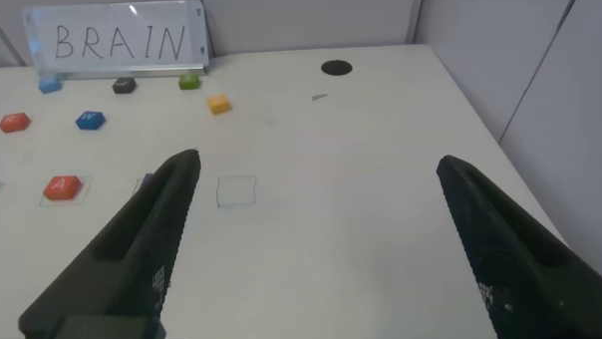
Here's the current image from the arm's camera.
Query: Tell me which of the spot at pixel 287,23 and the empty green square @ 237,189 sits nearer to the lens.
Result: the empty green square @ 237,189
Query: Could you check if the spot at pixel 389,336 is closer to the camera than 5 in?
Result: no
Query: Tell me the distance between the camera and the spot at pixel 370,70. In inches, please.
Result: ~24.0 in
